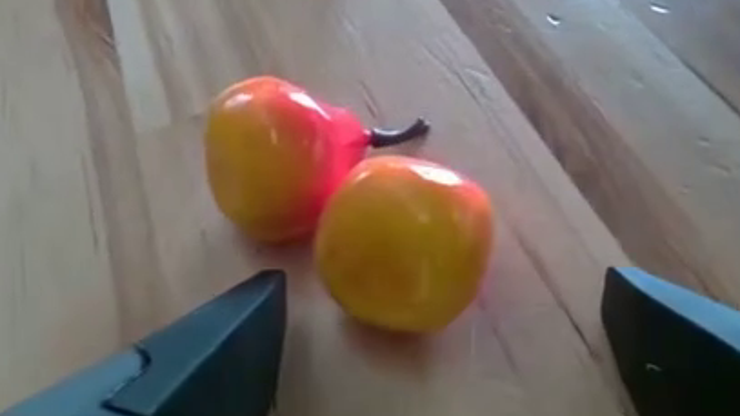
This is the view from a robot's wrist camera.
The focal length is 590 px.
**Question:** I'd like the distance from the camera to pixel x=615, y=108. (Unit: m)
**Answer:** 0.135 meters

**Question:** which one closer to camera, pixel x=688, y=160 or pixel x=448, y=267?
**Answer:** Pixel x=448, y=267

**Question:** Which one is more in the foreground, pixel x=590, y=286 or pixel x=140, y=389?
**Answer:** Pixel x=140, y=389

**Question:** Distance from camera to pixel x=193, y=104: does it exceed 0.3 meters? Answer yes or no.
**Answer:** No

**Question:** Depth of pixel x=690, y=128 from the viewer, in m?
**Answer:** 0.129 meters

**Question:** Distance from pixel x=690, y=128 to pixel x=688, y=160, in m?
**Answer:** 0.010 meters

